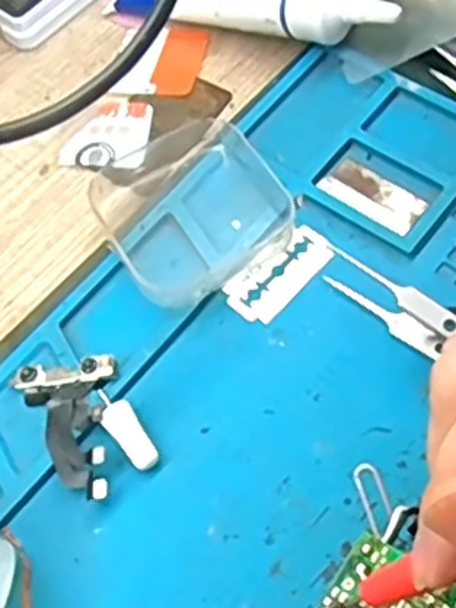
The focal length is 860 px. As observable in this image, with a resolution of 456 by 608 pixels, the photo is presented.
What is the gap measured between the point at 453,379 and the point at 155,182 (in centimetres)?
18.5

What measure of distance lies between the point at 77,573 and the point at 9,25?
24.0cm

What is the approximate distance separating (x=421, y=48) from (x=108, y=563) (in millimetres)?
228

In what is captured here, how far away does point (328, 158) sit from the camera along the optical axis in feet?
1.083

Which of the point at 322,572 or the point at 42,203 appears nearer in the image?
the point at 322,572

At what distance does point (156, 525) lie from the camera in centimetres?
26.9

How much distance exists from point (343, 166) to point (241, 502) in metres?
0.136

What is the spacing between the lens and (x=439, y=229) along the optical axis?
31.1cm

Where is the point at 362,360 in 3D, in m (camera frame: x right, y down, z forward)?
(0.045, 0.019, 0.289)

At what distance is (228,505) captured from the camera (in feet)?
0.887

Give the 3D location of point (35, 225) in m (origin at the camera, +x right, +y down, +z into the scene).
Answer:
(-0.075, -0.031, 0.338)

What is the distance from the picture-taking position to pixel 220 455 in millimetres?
279

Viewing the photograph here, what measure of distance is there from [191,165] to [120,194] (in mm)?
30

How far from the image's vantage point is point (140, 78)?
366mm

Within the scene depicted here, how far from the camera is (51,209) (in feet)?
1.118

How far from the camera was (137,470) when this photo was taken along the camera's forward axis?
10.89 inches

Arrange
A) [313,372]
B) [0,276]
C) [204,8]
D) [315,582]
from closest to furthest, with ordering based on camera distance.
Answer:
[315,582] < [313,372] < [0,276] < [204,8]

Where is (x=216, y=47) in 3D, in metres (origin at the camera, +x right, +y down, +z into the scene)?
(-0.005, -0.112, 0.374)

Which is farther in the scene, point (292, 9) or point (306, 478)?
point (292, 9)

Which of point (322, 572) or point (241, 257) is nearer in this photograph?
point (322, 572)

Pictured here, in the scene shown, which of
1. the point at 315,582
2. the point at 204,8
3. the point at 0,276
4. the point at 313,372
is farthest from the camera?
the point at 204,8

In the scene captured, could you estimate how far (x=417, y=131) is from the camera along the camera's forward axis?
0.334 metres

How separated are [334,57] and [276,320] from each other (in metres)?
0.121
